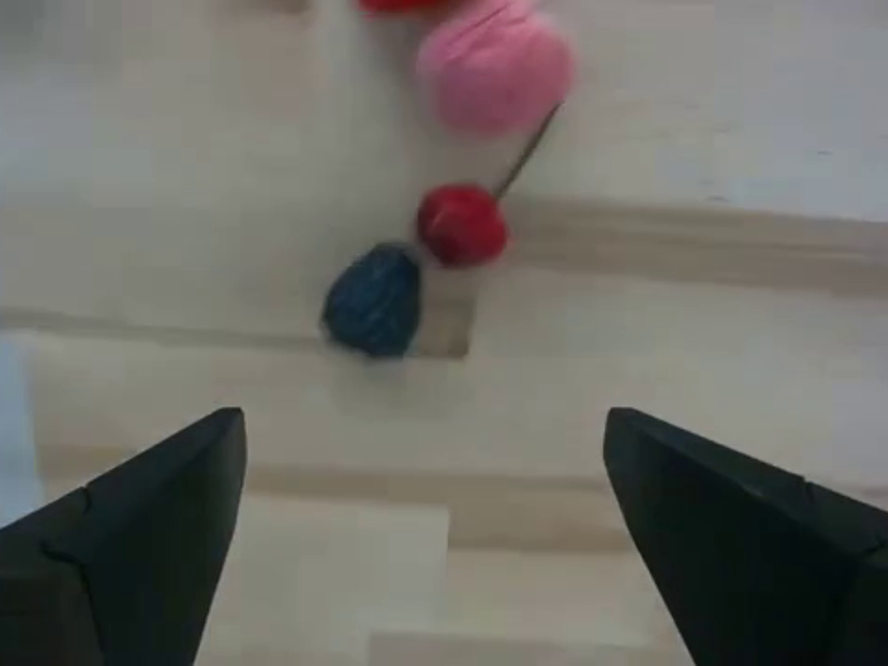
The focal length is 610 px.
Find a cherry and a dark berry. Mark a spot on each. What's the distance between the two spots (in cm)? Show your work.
Cherry: pixel (463, 222), depth: about 13.2 cm
Dark berry: pixel (374, 298), depth: about 13.9 cm
Gap in the image plane: about 2.5 cm
Depth gap = 13.9 - 13.2 = 0.7 cm
Total distance = sqrt(gap in the image plane^2 + depth gap^2) = sqrt(2.5^2 + 0.7^2) = 2.6 cm
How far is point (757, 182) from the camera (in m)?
0.145
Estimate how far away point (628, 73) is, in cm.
13.8
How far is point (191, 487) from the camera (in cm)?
8.0
